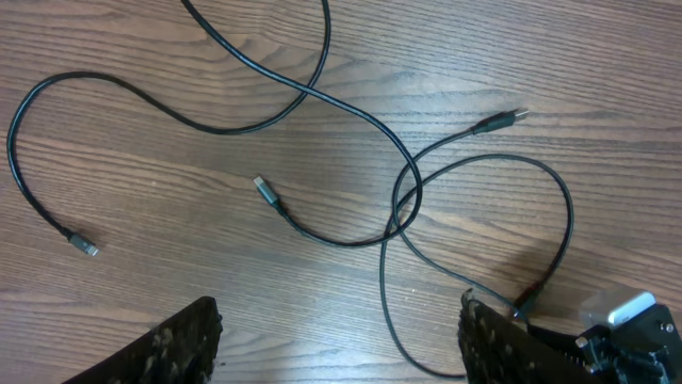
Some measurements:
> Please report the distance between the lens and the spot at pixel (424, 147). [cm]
around 31.9cm
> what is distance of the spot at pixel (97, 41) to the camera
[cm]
around 30.5cm
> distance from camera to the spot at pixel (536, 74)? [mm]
around 305mm
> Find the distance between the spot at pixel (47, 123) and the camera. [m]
around 0.320m
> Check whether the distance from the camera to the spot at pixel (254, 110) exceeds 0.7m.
no
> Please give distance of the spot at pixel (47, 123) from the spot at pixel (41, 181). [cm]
around 5.7cm
